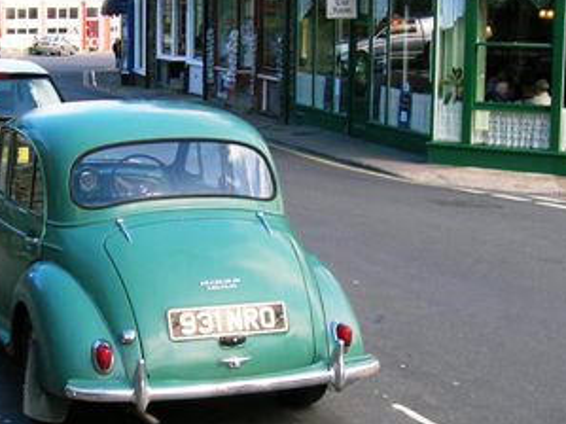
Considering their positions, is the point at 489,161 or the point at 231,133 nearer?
the point at 231,133

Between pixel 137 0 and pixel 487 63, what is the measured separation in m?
24.5

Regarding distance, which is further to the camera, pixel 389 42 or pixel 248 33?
pixel 248 33

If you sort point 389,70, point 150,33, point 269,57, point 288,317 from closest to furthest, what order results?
point 288,317 < point 389,70 < point 269,57 < point 150,33

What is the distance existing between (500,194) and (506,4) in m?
3.53

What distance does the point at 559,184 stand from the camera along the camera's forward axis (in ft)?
65.9

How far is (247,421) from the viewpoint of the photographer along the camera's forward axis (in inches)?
288

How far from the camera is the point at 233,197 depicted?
7.50 meters

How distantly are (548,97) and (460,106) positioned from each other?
55.7 inches

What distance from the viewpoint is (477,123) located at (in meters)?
21.5

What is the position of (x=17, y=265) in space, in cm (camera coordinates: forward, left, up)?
(771, 156, -32)

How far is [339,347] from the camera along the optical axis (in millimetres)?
6763

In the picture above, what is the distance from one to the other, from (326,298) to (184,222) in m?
0.86

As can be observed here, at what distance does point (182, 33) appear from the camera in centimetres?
3856

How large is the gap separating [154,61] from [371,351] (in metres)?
33.0

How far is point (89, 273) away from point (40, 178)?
104 cm

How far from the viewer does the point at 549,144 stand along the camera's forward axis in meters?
20.9

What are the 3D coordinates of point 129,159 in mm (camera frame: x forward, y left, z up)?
(7532, 874, 297)

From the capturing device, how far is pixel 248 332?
657cm

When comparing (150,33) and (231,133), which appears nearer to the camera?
(231,133)

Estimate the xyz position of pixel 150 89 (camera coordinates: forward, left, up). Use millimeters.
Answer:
(40145, 4021, 3713)

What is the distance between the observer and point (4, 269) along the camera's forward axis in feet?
26.3

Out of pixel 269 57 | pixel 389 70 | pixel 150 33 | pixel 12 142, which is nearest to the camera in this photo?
pixel 12 142
